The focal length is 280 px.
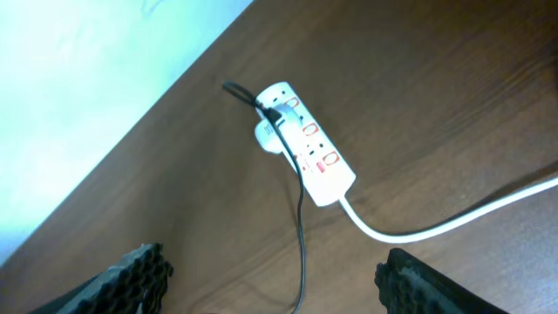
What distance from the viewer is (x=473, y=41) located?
0.366 metres

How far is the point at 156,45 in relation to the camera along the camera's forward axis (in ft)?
1.691

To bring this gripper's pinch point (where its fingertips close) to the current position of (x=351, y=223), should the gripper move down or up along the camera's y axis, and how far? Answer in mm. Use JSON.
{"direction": "down", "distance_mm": 59}

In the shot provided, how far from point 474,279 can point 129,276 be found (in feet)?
1.253

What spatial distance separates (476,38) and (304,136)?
258 mm

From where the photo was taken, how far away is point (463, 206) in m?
0.339

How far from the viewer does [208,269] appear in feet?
1.576

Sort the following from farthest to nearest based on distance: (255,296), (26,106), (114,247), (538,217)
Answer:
(114,247)
(26,106)
(255,296)
(538,217)

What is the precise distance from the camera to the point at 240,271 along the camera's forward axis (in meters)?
0.454

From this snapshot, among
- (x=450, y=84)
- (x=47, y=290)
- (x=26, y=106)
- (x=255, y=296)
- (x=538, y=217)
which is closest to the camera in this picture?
(x=538, y=217)

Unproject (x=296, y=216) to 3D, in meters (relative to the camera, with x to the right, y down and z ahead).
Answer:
(0.031, 0.092, 0.429)

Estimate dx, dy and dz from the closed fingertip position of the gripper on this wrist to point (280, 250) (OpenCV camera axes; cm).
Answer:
(0.6, 11.0, 33.7)

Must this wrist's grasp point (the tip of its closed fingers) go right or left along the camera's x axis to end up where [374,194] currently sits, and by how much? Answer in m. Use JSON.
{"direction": "right", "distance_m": 0.134}

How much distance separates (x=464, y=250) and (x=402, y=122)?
175 millimetres

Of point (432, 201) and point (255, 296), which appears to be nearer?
point (432, 201)

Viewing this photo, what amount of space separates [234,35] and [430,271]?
22.20 inches

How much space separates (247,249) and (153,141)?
31.5 cm

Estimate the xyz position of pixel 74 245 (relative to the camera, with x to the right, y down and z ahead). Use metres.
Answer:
(-0.472, 0.209, 0.654)

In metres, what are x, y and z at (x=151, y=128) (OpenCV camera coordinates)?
(-0.271, -0.059, 0.610)

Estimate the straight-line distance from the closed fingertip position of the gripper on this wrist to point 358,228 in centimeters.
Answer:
32.0

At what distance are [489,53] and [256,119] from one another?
342mm

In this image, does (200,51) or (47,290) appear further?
(47,290)

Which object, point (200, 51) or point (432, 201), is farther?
point (200, 51)

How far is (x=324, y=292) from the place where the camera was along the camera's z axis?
1.287 ft

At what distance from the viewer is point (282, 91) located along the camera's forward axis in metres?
0.452

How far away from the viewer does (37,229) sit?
73.5 cm

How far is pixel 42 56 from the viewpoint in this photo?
0.431m
